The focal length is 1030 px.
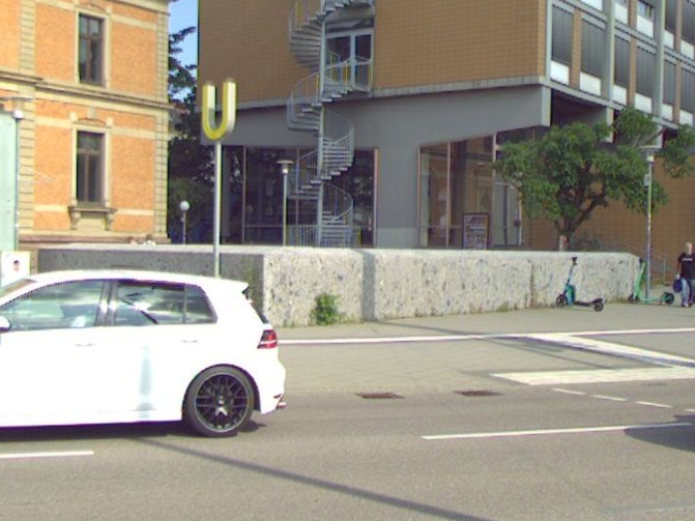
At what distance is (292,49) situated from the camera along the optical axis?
142 feet

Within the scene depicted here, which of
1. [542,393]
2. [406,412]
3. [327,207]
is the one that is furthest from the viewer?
[327,207]

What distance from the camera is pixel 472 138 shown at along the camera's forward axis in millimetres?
48790

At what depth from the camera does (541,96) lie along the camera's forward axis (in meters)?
39.8

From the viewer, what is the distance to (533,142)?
3835cm

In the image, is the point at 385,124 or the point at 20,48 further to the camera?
the point at 385,124

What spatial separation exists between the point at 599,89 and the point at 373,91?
9.98m

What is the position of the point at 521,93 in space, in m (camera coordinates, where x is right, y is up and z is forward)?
(6.70, 6.23, 40.26)

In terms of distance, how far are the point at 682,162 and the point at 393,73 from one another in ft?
39.4

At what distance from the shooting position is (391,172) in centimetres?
4359

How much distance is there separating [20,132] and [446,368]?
2311 cm

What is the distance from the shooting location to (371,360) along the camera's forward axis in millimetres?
14779

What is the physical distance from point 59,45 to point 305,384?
26.4 metres

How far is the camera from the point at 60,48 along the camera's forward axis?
3558 centimetres

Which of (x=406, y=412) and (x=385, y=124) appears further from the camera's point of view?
(x=385, y=124)

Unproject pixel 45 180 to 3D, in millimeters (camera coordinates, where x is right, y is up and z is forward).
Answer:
(-10471, 2660, 35122)

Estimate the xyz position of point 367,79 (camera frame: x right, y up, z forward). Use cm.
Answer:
(80, 740, 4354)

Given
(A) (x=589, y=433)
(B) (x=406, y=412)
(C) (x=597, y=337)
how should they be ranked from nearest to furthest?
(A) (x=589, y=433), (B) (x=406, y=412), (C) (x=597, y=337)

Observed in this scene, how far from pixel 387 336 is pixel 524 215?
27.5m

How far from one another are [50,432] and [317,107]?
115 feet

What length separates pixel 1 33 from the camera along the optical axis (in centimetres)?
3274

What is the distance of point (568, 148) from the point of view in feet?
123

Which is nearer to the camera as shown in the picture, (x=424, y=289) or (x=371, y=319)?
(x=371, y=319)
